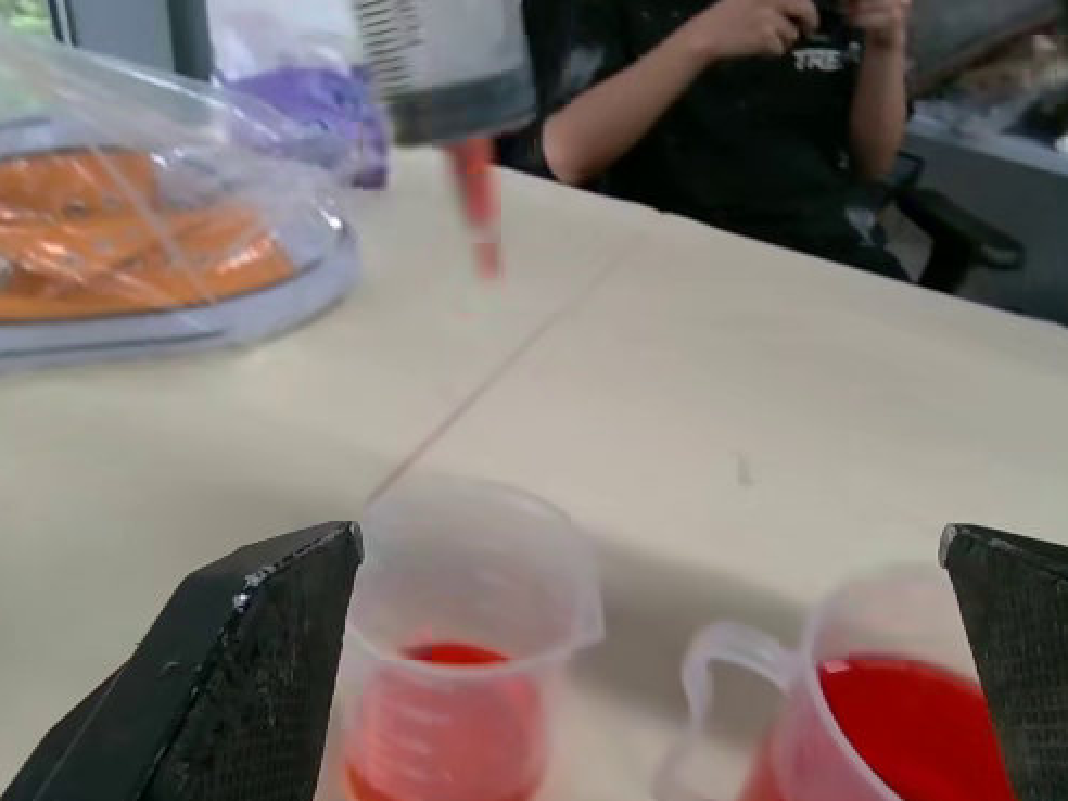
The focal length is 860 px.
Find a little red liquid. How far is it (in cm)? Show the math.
Location: (443, 763)
Edge pixels: (346, 759), (541, 763)
Apparent size = sqrt((541 - 346)^2 + (763 - 759)^2) = 195 px
Physical size ≈ 5.8 cm
Depth = focal length * physical size / apparent size = 860 * 5.8 / 195 = 25.6 cm
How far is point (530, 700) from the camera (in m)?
0.244
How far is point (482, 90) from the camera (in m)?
0.220
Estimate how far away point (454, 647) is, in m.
0.286
